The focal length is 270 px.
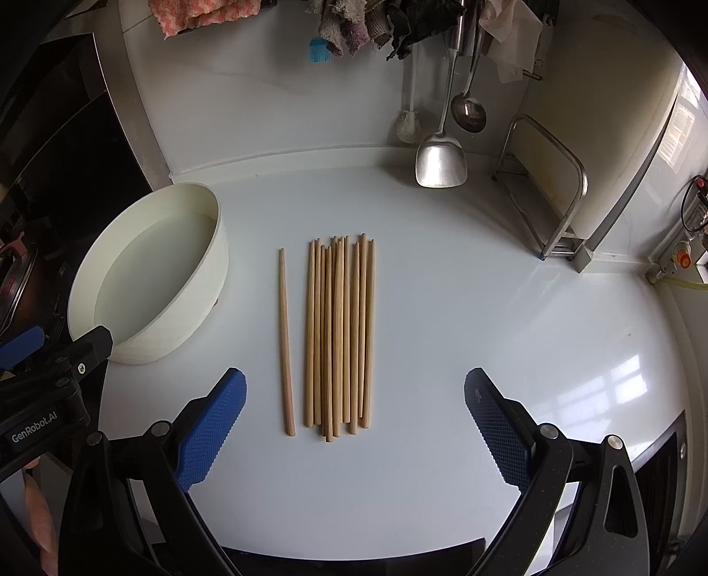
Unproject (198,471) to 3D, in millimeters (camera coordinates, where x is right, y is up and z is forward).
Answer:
(-49, -53, 63)

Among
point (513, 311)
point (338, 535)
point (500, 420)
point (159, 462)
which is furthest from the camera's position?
point (513, 311)

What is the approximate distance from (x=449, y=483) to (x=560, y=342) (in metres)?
0.229

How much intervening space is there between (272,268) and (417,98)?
0.369 metres

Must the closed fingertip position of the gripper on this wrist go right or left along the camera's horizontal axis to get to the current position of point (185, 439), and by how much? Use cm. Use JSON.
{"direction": "left", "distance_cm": 5.1}

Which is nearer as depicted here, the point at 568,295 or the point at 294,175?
the point at 568,295

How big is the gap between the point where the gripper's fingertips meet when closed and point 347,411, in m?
0.138

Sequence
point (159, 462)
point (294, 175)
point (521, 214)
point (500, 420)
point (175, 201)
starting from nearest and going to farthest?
point (159, 462)
point (500, 420)
point (175, 201)
point (521, 214)
point (294, 175)

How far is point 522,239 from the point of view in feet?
1.241

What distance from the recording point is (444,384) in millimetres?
264

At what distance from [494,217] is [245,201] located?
1.396 feet

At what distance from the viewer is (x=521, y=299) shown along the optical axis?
31.8 cm

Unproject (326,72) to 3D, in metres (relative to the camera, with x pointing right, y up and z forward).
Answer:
(-0.046, 0.365, 0.316)

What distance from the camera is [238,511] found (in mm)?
191

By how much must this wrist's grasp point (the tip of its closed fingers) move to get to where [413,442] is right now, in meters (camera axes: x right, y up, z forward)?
(0.054, -0.099, 0.104)

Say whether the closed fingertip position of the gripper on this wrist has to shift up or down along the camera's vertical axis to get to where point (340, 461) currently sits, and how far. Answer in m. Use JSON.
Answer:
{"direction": "down", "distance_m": 0.113}

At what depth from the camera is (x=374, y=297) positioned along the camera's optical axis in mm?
317

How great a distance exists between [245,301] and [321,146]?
12.53 inches

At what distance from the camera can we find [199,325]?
28.6 cm

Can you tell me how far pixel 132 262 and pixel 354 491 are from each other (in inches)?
17.69

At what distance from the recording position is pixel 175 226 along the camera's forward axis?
36.0 centimetres

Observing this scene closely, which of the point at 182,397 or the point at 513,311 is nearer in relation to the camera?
the point at 182,397

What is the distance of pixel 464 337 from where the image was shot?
11.51 inches

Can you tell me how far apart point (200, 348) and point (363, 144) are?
42.9 cm

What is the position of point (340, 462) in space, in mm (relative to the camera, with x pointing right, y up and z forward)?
(-14, -151, 225)

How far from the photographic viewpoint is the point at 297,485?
211 mm

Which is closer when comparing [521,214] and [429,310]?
[429,310]
